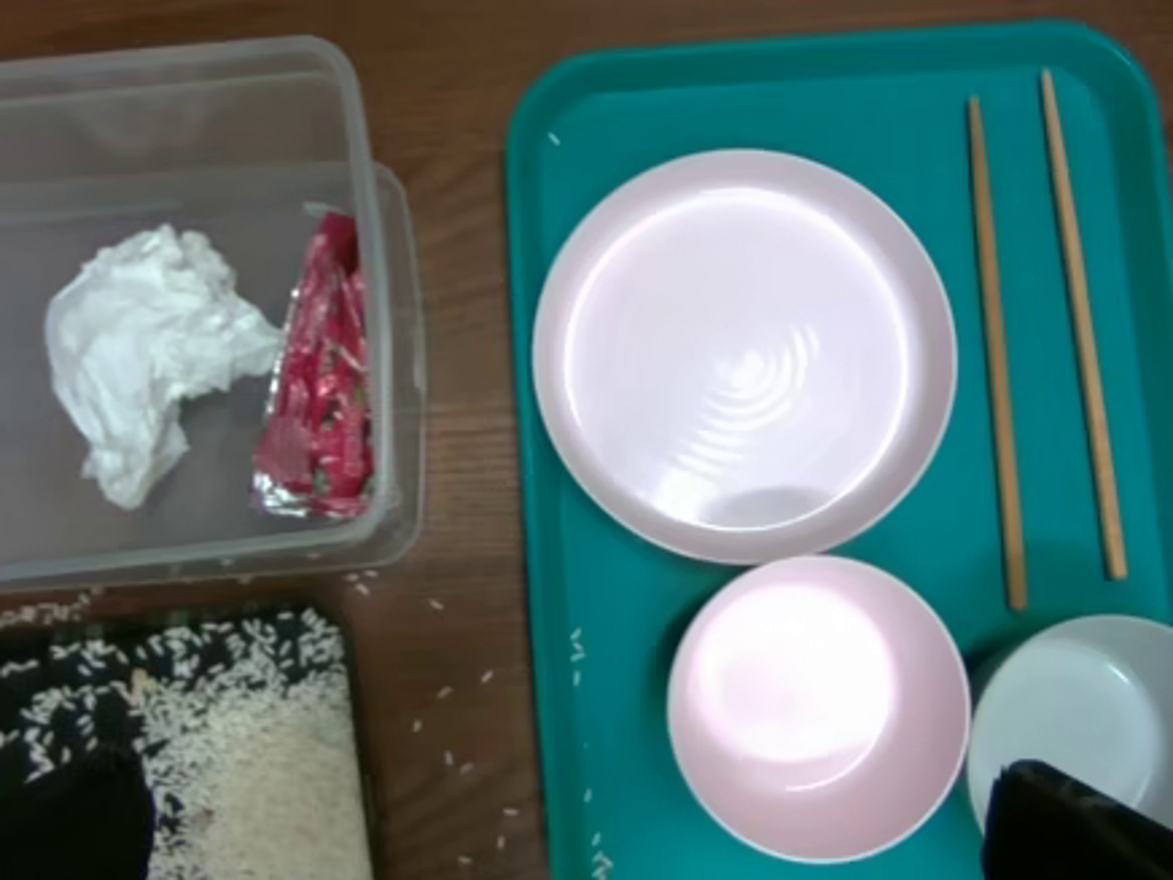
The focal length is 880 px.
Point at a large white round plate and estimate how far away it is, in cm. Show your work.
Position in the image: (746, 359)
Opposite edges: (534, 356), (953, 356)
Apparent span = 953 - 534 = 419 px
True span ≈ 18.5 cm
Depth = focal length · true span / apparent span = 880 · 18.5 / 419 = 38.9 cm
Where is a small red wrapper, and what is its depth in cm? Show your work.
Position in the image: (316, 442)
Opposite edges: (313, 238), (313, 515)
Apparent span = 515 - 238 = 277 px
True span ≈ 12.1 cm
Depth = focal length · true span / apparent span = 880 · 12.1 / 277 = 38.4 cm
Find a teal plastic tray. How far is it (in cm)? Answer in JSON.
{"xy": [848, 103], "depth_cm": 41.4}
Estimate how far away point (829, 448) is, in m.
0.395
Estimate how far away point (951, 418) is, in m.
0.400
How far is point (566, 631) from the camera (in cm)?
39.2
